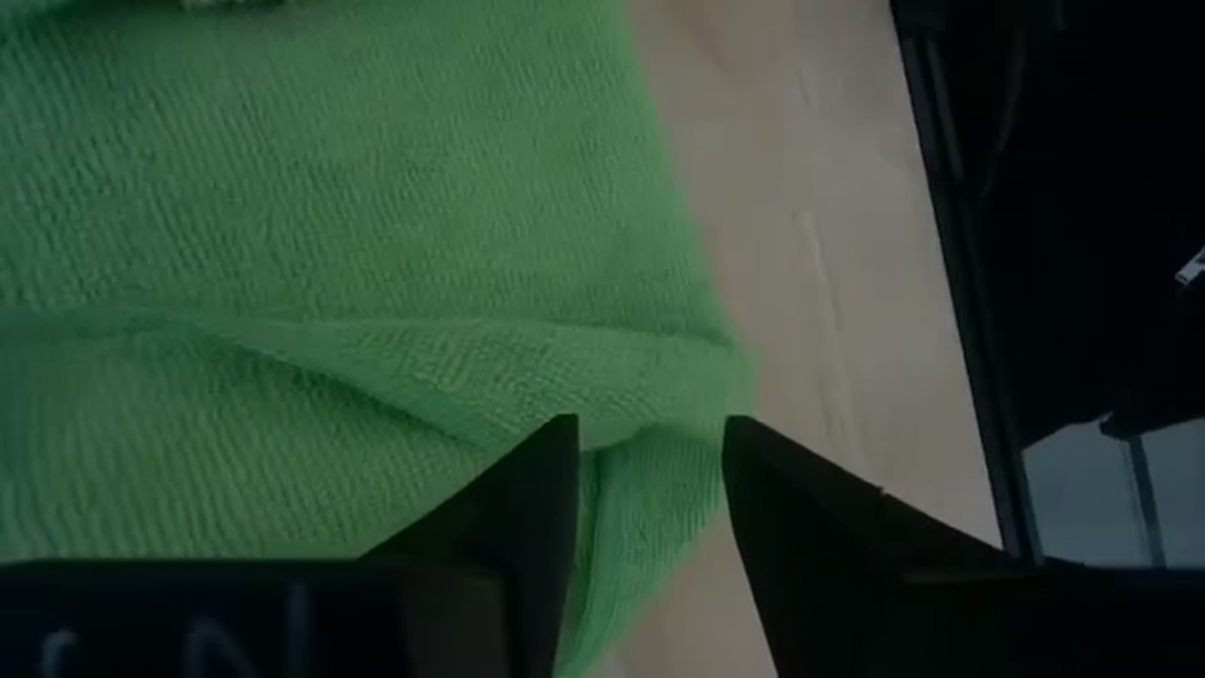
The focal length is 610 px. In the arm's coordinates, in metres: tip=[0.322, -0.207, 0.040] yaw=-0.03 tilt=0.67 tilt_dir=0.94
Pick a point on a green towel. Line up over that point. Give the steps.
Green towel: at (648, 419)
Where the gripper would land: (570, 454)
Error right in the image: about 0.015 m
Error up in the image: about 0.008 m
Image right, in the arm's axes = (cos(yaw), sin(yaw)) = (cos(-0.03), sin(-0.03)) = (1.000, -0.030)
Image up, in the arm's axes = (-sin(yaw), cos(yaw)) = (0.030, 1.000)
Move = error right * image right + error up * image up = 0.015 * (1.000, -0.030) + 0.008 * (0.030, 1.000) = (0.015, 0.008) m
Target = tip + move = (0.322, -0.207) + (0.015, 0.008) = (0.337, -0.199) m
Length of the move = sqrt(0.015^2 + 0.008^2) = 0.017 m
Lined up to begin with (within 0.02 m)? 0.017 < 0.02, so yes
